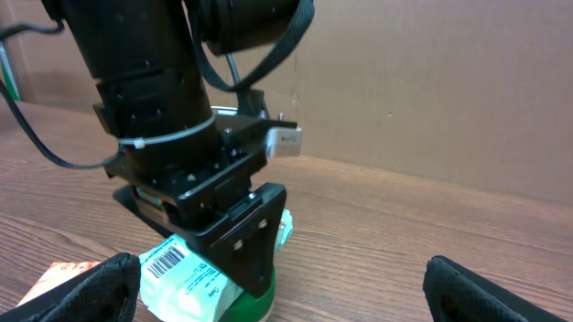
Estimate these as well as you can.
In camera coordinates, the spot at pixel [468, 278] has a depth of 7.5 cm.
Checking the spot at pixel [467, 22] against the spot at pixel [304, 139], the farther from the camera turns out to be the spot at pixel [304, 139].
Measured from the camera, the farther of the spot at pixel [175, 100] and the spot at pixel [489, 179] is the spot at pixel [489, 179].
Measured from the camera, the spot at pixel [230, 312] is 20.2 cm away.
Measured point to point, the spot at pixel [489, 179] and the spot at pixel [398, 116] are 20.7 cm apart.
Judging by eye, the spot at pixel [398, 116] is 55.8 cm from the camera.
